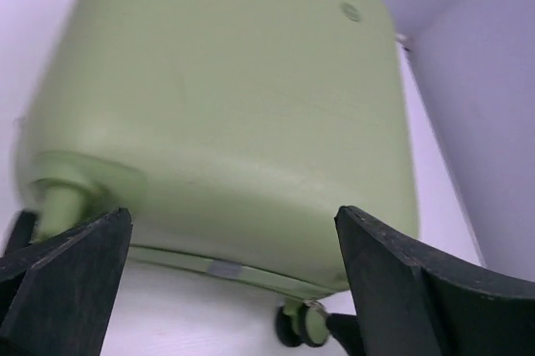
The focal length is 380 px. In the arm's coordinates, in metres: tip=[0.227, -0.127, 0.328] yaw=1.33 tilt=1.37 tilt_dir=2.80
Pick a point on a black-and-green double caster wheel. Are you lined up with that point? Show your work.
Black-and-green double caster wheel: pixel (298, 320)
Going straight down, the gripper lands at: (167, 261)
Error right in the picture ~ 0.204 m
Error up in the picture ~ -0.015 m
Picture right, in the arm's axes = (cos(yaw), sin(yaw)) = (cos(1.33), sin(1.33)) = (0.238, 0.971)
Picture up, in the arm's axes = (-sin(yaw), cos(yaw)) = (-0.971, 0.238)
Move = error right * picture right + error up * picture up = 0.204 * (0.238, 0.971) + (-0.015) * (-0.971, 0.238) = (0.063, 0.195) m
Goal = tip + move = (0.227, -0.127) + (0.063, 0.195) = (0.290, 0.068) m
Distance to move = sqrt(0.063**2 + 0.195**2) = 0.205 m
Lined up (within 0.02 m)? 0.205 >= 0.02, so no
